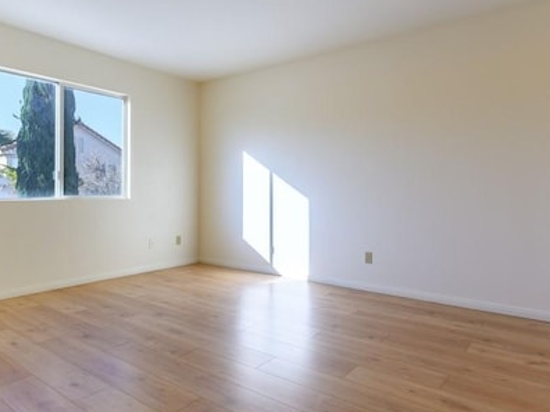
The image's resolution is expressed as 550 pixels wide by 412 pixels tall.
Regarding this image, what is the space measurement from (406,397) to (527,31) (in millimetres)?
2829

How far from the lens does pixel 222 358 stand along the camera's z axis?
7.44 ft

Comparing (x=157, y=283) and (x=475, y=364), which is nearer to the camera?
(x=475, y=364)

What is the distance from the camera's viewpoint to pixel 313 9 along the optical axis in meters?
3.06

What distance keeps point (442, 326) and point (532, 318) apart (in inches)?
30.3

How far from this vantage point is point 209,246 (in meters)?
5.17

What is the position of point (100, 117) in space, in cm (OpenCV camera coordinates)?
(-191, -97, 416)

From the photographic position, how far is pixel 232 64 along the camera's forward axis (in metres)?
4.41

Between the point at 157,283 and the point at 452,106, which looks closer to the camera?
the point at 452,106

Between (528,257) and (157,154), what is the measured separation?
12.6 ft

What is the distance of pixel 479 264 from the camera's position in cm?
329

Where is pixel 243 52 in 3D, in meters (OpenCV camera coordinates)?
(-0.33, -1.61, 4.01)

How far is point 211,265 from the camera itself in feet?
16.5

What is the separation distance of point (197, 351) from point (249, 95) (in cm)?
325

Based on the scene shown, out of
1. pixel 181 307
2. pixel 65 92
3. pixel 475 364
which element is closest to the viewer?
pixel 475 364

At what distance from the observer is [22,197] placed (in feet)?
11.5

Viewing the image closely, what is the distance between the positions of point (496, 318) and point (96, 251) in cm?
372

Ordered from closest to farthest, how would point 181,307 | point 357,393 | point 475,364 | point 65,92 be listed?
point 357,393 < point 475,364 < point 181,307 < point 65,92

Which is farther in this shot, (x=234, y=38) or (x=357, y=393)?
(x=234, y=38)

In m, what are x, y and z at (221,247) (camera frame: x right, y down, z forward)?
(-0.70, 0.53, 5.05)

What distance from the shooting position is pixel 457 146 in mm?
3356

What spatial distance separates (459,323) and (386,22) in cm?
248

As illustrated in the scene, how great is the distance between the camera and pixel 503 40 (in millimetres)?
3127
